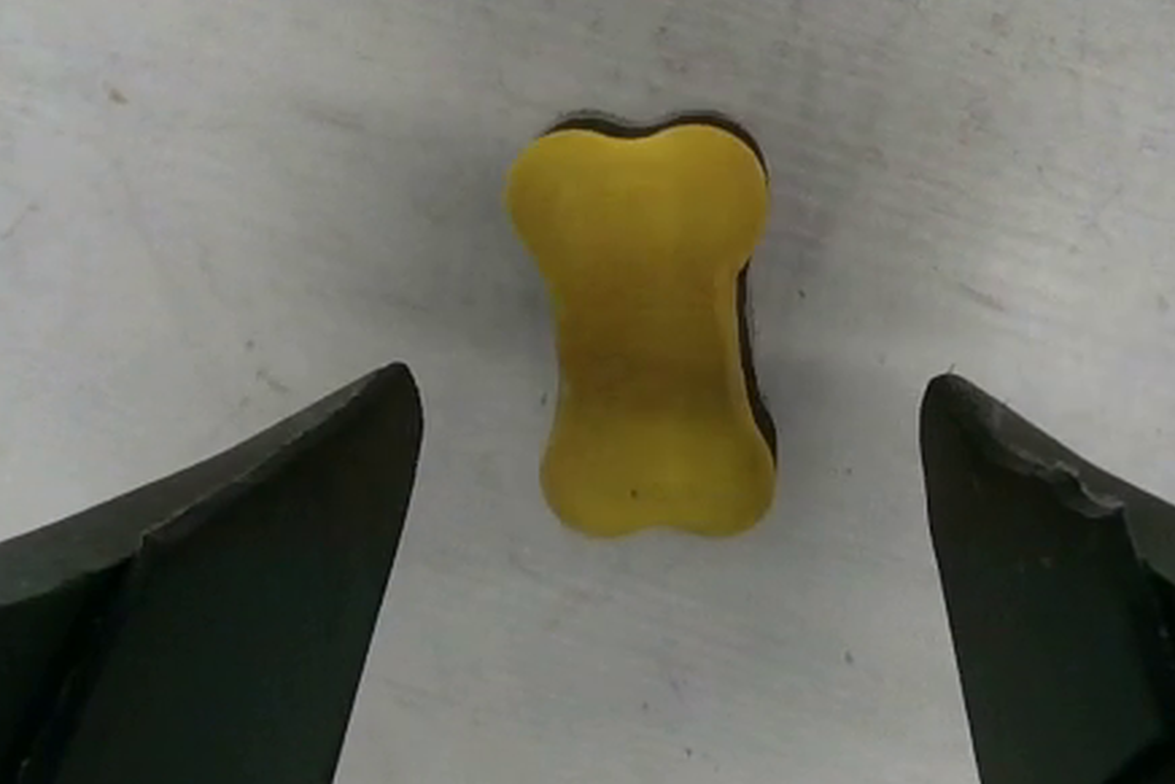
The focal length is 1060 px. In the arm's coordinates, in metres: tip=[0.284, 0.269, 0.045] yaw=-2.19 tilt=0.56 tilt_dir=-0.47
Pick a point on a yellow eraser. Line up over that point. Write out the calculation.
Yellow eraser: at (642, 219)
Spot straight below the gripper: (683, 348)
Error right in the picture ≈ -0.006 m
Error up in the picture ≈ 0.022 m
Picture right, in the arm's axes = (cos(yaw), sin(yaw)) = (cos(-2.19), sin(-2.19)) = (-0.580, -0.814)
Picture up, in the arm's axes = (-sin(yaw), cos(yaw)) = (0.814, -0.580)
Move = error right × picture right + error up × picture up = -0.006 × (-0.580, -0.814) + 0.022 × (0.814, -0.580) = (0.021, -0.008) m
New position = tip + move = (0.284, 0.269) + (0.021, -0.008) = (0.305, 0.261) m
Distance to move = √(0.021² + (-0.008)²) = 0.022 m
Lined up before the move (within 0.02 m)? 0.022 ≥ 0.02, so no
